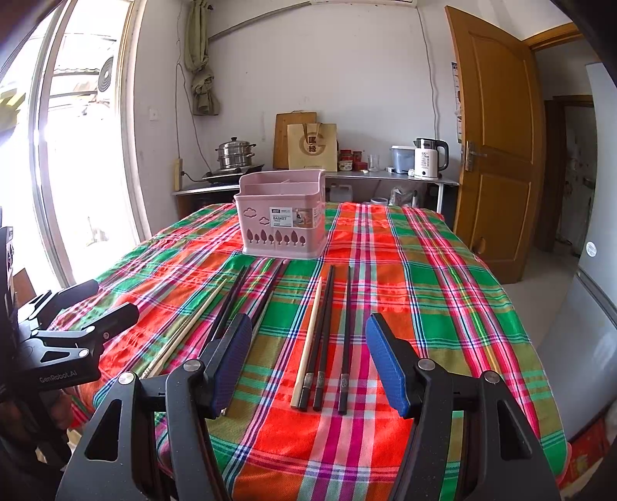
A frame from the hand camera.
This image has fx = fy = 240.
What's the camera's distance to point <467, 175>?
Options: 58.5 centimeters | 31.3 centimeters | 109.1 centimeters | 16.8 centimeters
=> 109.1 centimeters
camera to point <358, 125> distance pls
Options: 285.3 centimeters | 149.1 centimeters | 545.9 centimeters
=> 149.1 centimeters
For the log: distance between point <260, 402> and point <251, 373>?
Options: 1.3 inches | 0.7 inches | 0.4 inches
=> 1.3 inches
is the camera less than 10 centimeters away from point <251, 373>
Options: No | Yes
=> No
